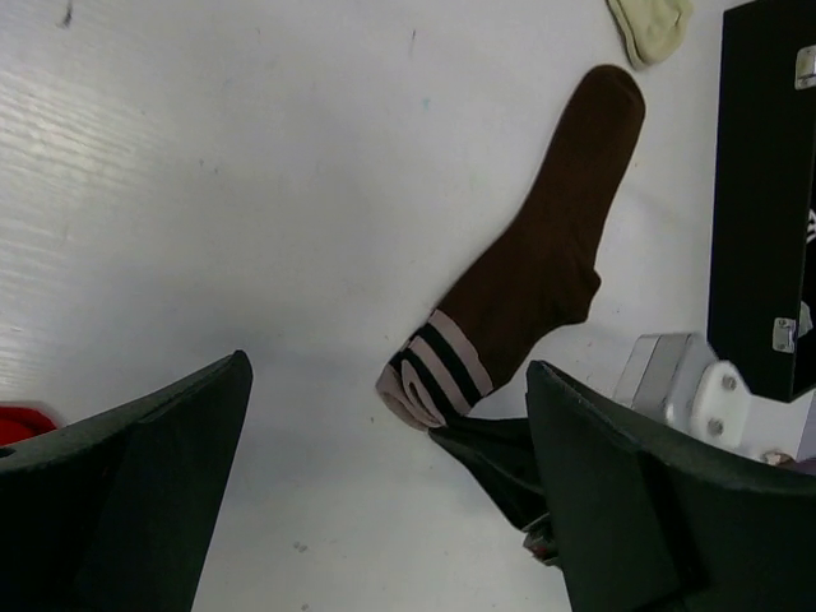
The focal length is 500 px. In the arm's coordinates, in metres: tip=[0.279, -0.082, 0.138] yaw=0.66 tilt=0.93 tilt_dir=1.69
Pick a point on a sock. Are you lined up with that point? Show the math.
Sock: at (533, 283)
Spot straight below the gripper: (255, 317)
Error right in the image ≈ 0.192 m
Error up in the image ≈ 0.011 m
Image right, in the arm's axes = (cos(yaw), sin(yaw)) = (cos(0.66), sin(0.66)) = (0.790, 0.613)
Image up, in the arm's axes = (-sin(yaw), cos(yaw)) = (-0.613, 0.790)
Move = error right * image right + error up * image up = 0.192 * (0.790, 0.613) + 0.011 * (-0.613, 0.790) = (0.145, 0.126) m
New position = tip + move = (0.279, -0.082) + (0.145, 0.126) = (0.424, 0.044) m
Distance to move = sqrt(0.145^2 + 0.126^2) = 0.192 m
Lined up (within 0.02 m)? 0.192 >= 0.02, so no
